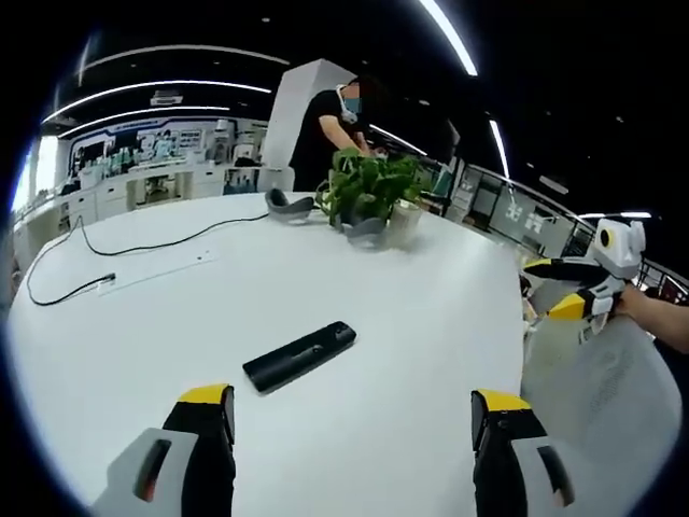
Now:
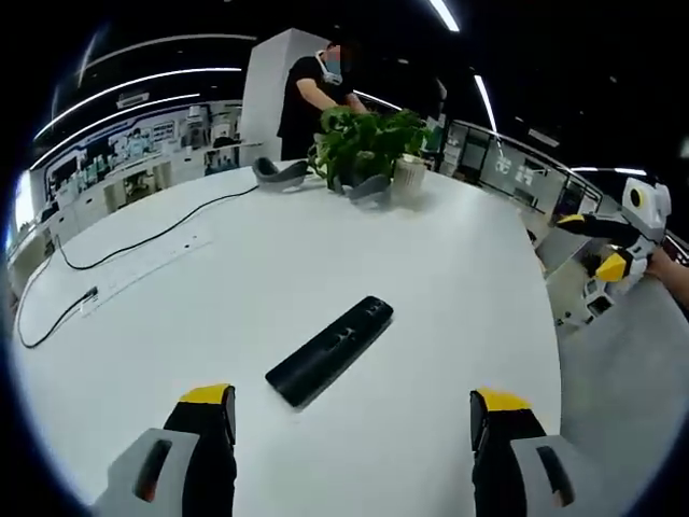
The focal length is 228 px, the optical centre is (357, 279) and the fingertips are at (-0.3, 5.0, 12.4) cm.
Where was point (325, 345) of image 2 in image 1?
[293, 352]
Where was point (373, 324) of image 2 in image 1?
[336, 344]
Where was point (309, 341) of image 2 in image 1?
[282, 347]
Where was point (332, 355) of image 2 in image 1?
[297, 361]
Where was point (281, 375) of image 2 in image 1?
[255, 367]
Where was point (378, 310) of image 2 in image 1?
[343, 333]
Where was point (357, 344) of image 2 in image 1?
[319, 356]
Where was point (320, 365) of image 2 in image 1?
[286, 366]
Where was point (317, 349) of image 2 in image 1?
[286, 353]
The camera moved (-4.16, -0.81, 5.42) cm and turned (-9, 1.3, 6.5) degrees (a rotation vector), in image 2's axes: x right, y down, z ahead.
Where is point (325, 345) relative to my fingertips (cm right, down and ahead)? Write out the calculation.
In image 1: (293, 352)
Lens distortion: too large to triangulate
Estimated depth ~ 20.1 cm
Right of the camera ~ -2.9 cm
Down from the camera ~ 6.0 cm
Offset = (right, down, depth) - fingertips = (-2.9, 6.0, 20.1) - (-0.3, 5.0, 12.4) = (-2.6, 1.0, 7.7) cm
If I closed now, would that point be between the fingertips? no
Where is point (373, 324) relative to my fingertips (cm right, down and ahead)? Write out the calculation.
In image 1: (336, 344)
Lens distortion: small
Corrected for the turn = (336, 344) rotated by (9, -1.3, -6.5) degrees = (337, 309)
Shift in x = 337 - 373 = -36 px
Pixels from centre = 337 - 357 = -20 px
Depth = (focal length * move right - pixels from centre * move ahead) / shift = (228 * (-4.16) - (-20) * 5.42) / (-36) = (-948.48 - (-108.4)) / (-36) = -840.08 / (-36) = 23.3 cm
Right of the camera = (x - centre x) * depth / focal length = (373 - 357) * 23.3 / 228 = 1.6 cm
Down from the camera = (y - centre y) * depth / focal length = (324 - 279) * 23.3 / 228 = 4.6 cm
Offset = (right, down, depth) - fingertips = (1.6, 4.6, 23.3) - (-0.3, 5.0, 12.4) = (1.9, -0.4, 10.9) cm
If I closed now, would that point be between the fingertips? no
